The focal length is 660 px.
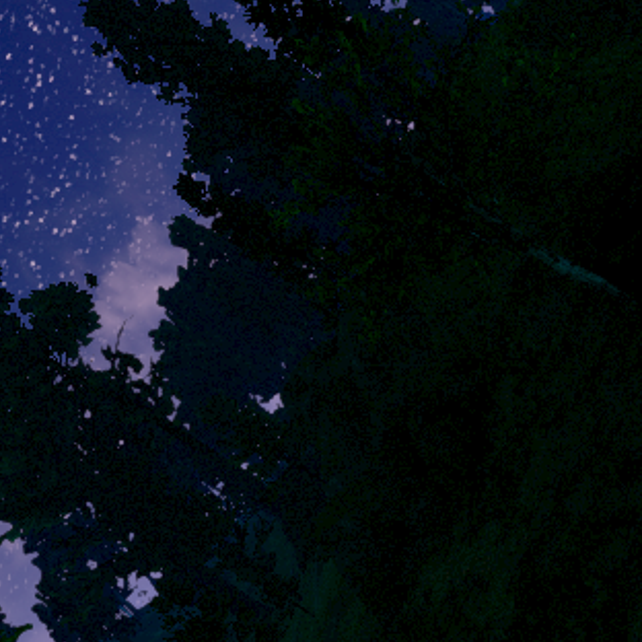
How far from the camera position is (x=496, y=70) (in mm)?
30534

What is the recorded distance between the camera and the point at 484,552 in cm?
2102

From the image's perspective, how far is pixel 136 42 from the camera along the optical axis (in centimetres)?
6468

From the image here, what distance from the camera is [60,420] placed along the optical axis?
84.5 metres

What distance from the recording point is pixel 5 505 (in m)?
80.4

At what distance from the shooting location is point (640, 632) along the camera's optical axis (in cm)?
1000

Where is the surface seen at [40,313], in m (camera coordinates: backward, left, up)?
(-71.38, 28.72, 1.20)

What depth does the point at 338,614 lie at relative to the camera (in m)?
44.7

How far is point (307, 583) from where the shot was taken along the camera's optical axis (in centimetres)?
7199

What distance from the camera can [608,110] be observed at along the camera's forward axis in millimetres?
24999
